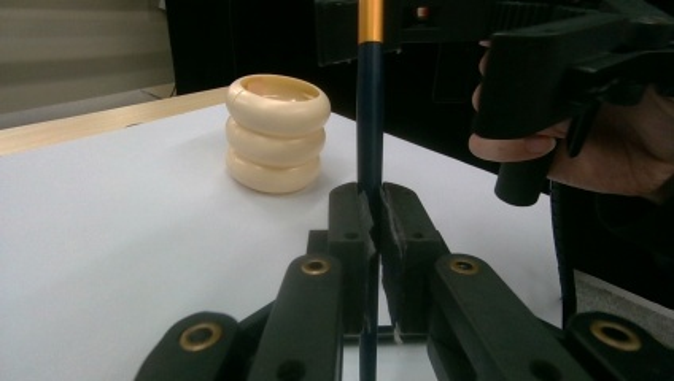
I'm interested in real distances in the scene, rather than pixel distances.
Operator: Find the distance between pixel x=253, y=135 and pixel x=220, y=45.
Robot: 49 in.
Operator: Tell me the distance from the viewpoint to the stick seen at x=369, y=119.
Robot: 4 in.
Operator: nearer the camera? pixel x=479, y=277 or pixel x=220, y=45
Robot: Pixel x=479, y=277.
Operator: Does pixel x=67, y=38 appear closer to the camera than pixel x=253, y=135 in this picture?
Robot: No.
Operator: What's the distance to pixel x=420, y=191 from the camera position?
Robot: 16 in.
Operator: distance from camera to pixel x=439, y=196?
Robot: 16 in.
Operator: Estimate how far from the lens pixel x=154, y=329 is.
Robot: 8 in.
